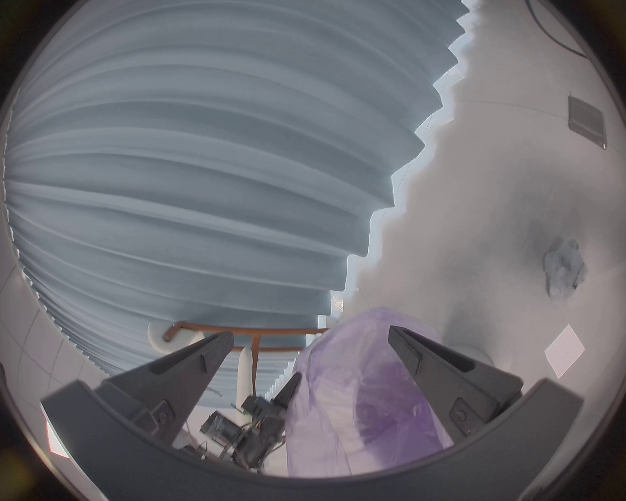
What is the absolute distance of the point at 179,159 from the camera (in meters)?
0.387

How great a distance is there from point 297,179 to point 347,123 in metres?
0.219

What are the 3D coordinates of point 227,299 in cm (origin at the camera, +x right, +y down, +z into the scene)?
(-34.6, 19.7, 63.2)

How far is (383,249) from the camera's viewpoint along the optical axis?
1.961 ft

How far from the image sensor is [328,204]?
57.5cm

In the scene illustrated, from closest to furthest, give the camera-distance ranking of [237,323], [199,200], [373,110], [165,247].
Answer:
[373,110]
[199,200]
[165,247]
[237,323]

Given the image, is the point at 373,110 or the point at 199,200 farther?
the point at 199,200

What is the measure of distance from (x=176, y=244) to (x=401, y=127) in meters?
0.795

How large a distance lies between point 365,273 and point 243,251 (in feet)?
1.568

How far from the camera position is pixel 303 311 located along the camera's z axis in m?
0.753

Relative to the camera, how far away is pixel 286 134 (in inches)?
16.06

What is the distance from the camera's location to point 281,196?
1.681 feet

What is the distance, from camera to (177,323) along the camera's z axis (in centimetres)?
47.7

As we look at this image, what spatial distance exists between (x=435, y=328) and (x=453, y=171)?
1.414 feet

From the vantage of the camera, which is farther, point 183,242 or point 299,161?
point 183,242

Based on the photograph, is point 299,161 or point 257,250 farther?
point 257,250

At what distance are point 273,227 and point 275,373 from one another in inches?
54.69

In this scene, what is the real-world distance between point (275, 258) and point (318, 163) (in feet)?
1.186

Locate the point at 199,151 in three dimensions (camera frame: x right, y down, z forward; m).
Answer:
(-0.314, -0.275, 0.375)

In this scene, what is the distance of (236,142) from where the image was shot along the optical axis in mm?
339

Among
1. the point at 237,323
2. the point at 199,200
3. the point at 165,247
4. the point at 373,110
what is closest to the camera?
the point at 373,110

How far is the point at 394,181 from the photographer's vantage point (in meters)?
0.563

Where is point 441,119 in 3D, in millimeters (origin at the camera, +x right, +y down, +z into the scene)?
(425, -434, 380)
